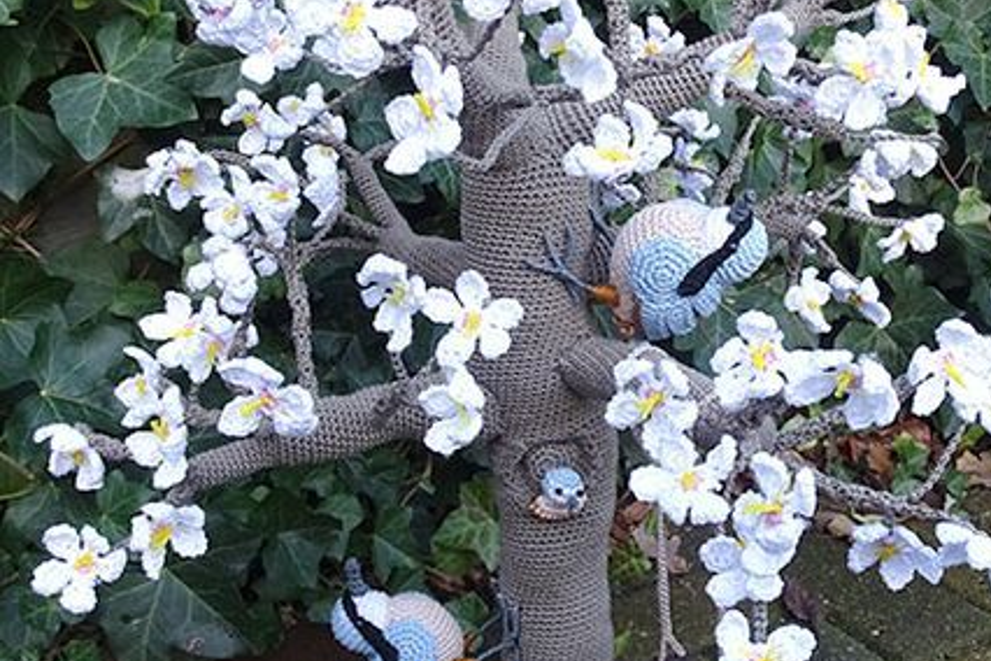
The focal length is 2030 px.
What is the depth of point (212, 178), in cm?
104.5
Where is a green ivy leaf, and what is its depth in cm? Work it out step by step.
Pixel: (180, 620)
Endpoints: (103, 624), (271, 613)
Size in the image = √((271 - 103)² + (624 - 613)²) = 168 px
Physical size ≈ 10.6 cm
Depth = focal length × physical size / size in the image = 2030 × 10.6 / 168 = 128.1 cm
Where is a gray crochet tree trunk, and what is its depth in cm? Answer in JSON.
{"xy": [538, 415], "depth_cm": 105.0}
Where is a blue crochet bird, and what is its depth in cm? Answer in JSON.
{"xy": [405, 652], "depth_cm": 107.5}
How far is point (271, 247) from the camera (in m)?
1.023
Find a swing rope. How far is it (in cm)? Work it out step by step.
Pixel: (664, 596)
Endpoints: (659, 510), (664, 659)
Size in the image = √((664 - 659)² + (659 - 510)²) = 149 px
Physical size ≈ 7.7 cm
Depth = focal length × physical size / size in the image = 2030 × 7.7 / 149 = 104.9 cm
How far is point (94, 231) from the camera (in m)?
1.305
